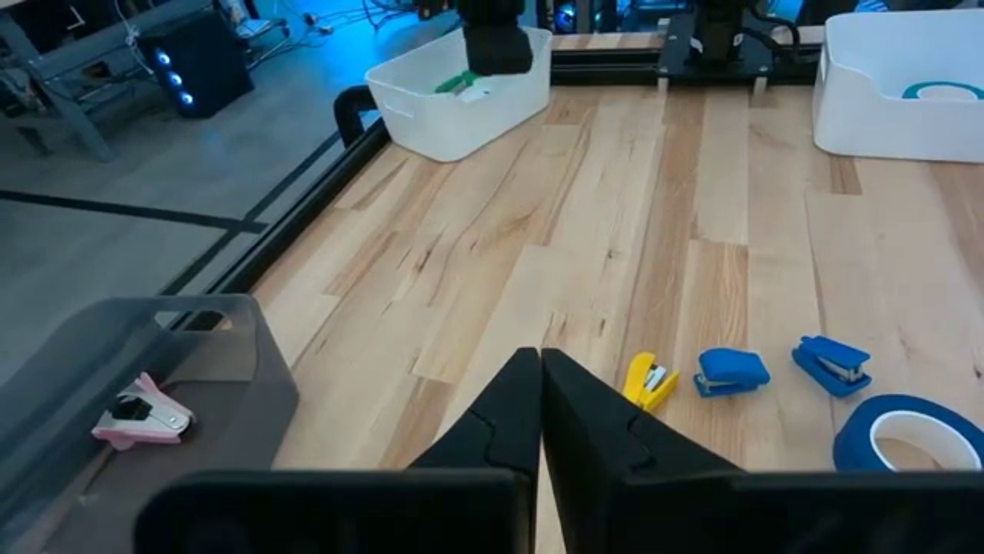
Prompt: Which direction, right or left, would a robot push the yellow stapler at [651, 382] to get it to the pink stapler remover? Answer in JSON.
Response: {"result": "left"}

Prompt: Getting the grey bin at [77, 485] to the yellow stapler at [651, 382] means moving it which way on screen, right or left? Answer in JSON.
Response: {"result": "right"}

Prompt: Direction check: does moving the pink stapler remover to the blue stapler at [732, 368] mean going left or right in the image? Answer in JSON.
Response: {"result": "right"}

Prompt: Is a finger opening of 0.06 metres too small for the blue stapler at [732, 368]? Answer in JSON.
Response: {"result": false}

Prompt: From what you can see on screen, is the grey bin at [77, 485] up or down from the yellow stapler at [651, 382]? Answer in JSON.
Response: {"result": "down"}

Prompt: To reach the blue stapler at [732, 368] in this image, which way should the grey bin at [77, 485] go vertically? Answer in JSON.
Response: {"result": "up"}

